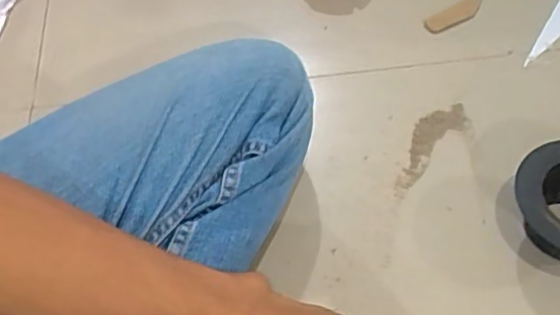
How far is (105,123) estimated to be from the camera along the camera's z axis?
0.45m

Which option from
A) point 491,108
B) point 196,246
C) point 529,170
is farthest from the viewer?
point 491,108

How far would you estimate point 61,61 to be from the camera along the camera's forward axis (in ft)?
2.27

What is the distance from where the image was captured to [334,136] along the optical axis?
1.957 feet

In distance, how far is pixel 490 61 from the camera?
0.65 meters

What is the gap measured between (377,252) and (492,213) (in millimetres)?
111

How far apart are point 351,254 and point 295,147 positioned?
0.348 feet

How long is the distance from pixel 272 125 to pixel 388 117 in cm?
17.7

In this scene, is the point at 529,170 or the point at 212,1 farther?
the point at 212,1

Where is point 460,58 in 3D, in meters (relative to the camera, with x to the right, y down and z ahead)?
(0.195, -0.107, 0.653)

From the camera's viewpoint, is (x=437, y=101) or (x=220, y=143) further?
(x=437, y=101)

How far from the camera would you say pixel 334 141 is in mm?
593

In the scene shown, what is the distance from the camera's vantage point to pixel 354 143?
590mm

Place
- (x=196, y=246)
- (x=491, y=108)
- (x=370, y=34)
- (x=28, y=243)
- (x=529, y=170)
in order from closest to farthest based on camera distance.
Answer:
(x=28, y=243)
(x=196, y=246)
(x=529, y=170)
(x=491, y=108)
(x=370, y=34)

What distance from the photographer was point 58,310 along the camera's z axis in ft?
1.14

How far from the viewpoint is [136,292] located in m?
0.35

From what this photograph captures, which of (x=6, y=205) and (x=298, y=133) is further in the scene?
(x=298, y=133)

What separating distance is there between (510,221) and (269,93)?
24.1cm

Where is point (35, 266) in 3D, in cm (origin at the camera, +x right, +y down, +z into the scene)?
(-13.4, 6.0, 34.2)

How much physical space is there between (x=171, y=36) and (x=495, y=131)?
37.6 centimetres

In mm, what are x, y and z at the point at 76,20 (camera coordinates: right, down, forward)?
(-241, -162, 740)

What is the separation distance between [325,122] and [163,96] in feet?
0.65

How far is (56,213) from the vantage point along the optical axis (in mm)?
358
